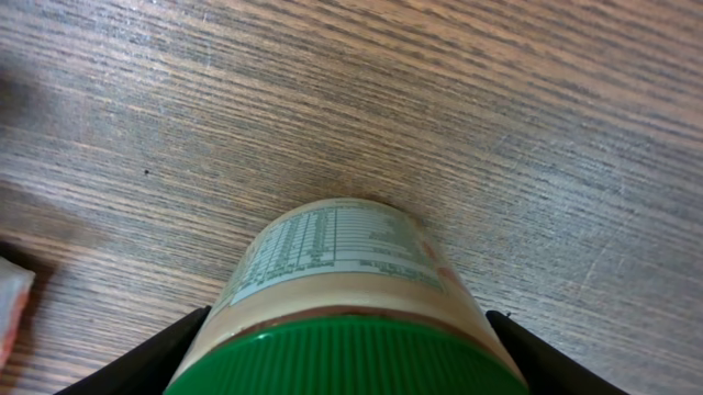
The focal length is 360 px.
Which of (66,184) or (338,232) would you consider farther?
(66,184)

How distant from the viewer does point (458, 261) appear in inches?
4.56

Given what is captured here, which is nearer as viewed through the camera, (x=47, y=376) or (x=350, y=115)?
(x=350, y=115)

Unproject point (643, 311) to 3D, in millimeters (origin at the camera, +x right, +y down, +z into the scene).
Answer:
(102, 40, 122)

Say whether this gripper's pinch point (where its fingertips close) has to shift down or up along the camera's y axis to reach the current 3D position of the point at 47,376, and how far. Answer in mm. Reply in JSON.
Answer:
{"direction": "down", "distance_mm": 30}

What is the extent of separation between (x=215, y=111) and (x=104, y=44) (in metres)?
0.03

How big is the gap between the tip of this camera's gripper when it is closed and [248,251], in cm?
3.4

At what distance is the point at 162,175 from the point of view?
0.11 m

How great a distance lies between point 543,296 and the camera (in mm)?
120

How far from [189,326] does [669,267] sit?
0.486 feet

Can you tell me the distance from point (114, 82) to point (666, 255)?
0.18m

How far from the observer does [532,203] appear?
0.11m

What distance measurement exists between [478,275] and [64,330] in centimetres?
14.2

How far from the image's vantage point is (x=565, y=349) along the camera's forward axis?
12.7 centimetres

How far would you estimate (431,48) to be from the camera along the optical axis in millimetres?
97

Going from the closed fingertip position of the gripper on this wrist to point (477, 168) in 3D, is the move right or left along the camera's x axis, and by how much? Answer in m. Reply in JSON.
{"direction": "right", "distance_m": 0.039}

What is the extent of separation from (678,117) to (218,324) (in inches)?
5.33

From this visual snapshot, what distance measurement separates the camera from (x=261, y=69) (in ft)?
0.32

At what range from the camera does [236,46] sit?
0.316 feet

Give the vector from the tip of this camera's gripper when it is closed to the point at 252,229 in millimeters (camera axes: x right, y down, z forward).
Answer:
(-30, -24, 17)

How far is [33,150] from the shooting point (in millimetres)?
103

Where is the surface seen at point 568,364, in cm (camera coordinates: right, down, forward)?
(4.0, 3.1, 6.4)

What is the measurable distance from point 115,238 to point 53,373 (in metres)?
0.06

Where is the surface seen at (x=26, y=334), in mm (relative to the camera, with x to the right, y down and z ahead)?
(-110, 47, 121)
